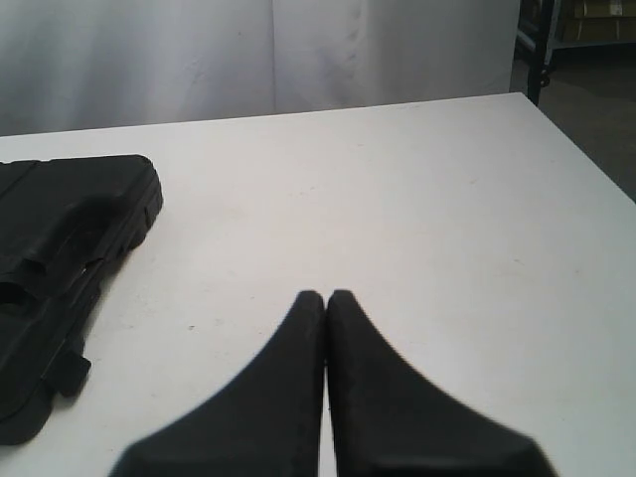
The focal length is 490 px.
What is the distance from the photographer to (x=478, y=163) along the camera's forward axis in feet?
1.702

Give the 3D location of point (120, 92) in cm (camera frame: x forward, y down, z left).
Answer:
(78.3, -19.9, 31.1)

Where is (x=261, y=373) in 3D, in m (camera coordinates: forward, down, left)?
(0.079, 0.025, 0.009)

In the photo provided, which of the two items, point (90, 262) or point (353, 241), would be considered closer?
point (90, 262)

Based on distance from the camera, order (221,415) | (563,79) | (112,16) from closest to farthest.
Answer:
(221,415) < (112,16) < (563,79)

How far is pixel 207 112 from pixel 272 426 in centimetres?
78.3

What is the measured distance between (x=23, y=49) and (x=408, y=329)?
0.719m

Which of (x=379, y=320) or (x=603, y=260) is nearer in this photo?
(x=379, y=320)

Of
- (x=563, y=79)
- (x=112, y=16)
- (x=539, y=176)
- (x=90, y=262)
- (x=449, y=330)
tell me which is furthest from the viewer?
(x=563, y=79)

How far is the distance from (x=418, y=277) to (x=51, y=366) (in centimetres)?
26.0

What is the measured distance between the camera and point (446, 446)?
0.055 meters

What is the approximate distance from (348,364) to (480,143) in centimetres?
51.6

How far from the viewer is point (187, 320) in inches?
14.37

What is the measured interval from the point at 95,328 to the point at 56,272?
0.165ft

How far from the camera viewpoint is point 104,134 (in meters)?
0.633

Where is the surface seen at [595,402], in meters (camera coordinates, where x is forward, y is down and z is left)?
(0.291, 0.109, -0.164)

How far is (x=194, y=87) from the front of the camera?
2.560 feet

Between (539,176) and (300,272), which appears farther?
(539,176)

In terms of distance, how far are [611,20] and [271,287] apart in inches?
100.38

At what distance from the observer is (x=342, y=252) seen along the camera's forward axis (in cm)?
41.6

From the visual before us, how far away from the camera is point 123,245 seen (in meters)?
0.410

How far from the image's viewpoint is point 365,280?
38.7 centimetres

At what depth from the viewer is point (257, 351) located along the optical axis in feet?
1.110
